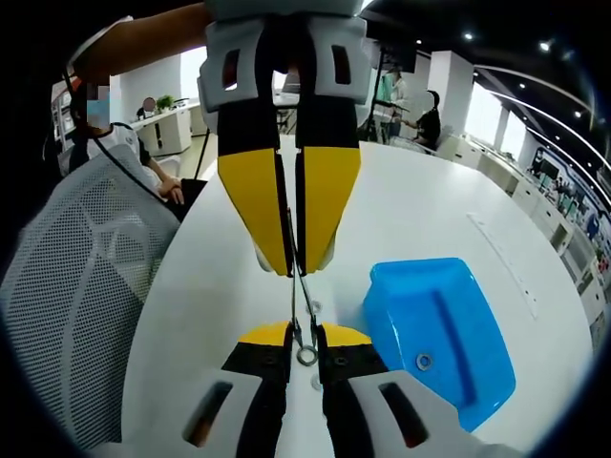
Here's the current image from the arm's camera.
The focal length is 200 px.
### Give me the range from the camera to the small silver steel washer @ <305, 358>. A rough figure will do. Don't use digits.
Fifteen centimetres

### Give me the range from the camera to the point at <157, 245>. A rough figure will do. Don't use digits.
Twenty-two centimetres

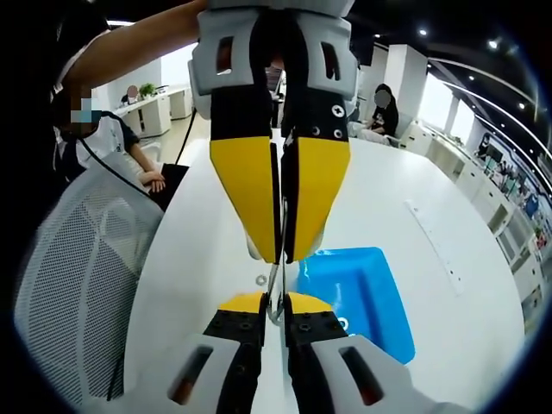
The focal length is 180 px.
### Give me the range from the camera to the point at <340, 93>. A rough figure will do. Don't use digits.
Six centimetres

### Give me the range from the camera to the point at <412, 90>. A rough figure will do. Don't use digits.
Two hundred fifty-two centimetres

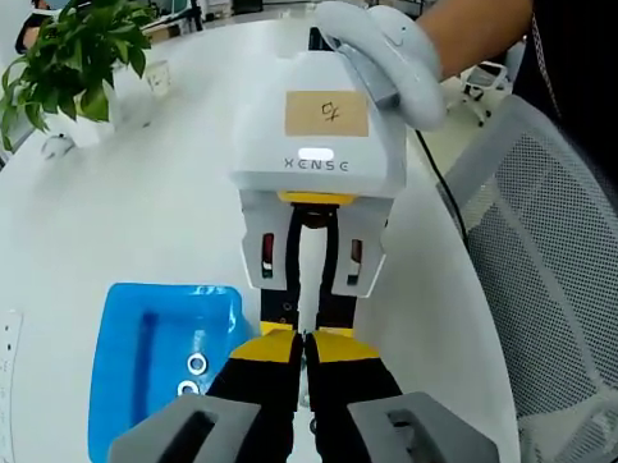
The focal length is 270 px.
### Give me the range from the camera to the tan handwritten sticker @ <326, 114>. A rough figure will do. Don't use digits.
Eight centimetres

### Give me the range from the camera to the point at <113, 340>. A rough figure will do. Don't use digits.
Seventeen centimetres

